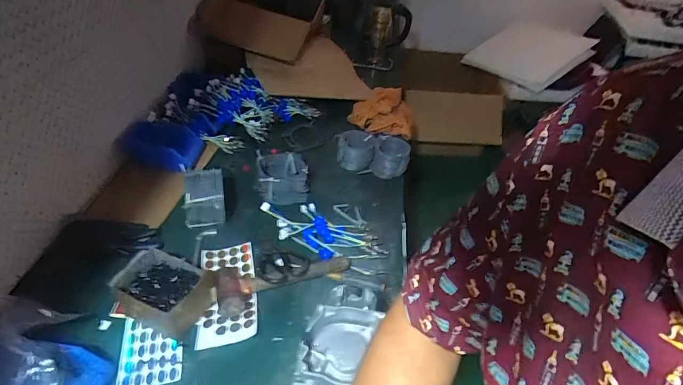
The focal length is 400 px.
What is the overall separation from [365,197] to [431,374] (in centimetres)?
72.7

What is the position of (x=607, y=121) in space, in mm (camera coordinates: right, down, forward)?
(137, -37, 203)

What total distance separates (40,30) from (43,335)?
0.51 m

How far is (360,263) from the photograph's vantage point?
0.89 m

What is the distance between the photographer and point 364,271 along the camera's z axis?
873mm

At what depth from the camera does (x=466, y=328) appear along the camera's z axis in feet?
1.14

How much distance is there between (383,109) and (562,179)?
1.17 m

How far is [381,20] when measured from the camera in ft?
6.07

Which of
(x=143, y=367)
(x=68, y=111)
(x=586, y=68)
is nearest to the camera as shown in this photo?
(x=143, y=367)

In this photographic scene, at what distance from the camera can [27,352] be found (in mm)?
569

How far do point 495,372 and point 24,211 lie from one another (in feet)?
2.79

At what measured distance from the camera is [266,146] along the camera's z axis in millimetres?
1189

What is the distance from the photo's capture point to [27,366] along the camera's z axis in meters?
0.56

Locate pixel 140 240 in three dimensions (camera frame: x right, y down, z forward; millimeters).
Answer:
(-433, 103, 853)

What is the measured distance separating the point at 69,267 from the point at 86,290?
55mm

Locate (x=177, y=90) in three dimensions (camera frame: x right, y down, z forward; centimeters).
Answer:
(-47.4, -29.3, 114.2)

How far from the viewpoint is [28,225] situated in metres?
0.76

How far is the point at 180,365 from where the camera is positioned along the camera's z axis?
684 mm

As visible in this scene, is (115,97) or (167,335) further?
(115,97)

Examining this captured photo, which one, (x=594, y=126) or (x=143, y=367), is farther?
(x=143, y=367)

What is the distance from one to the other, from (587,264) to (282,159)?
2.935ft

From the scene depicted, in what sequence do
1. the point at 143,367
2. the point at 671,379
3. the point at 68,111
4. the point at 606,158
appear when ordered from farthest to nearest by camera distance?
1. the point at 68,111
2. the point at 143,367
3. the point at 606,158
4. the point at 671,379

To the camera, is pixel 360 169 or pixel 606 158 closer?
pixel 606 158
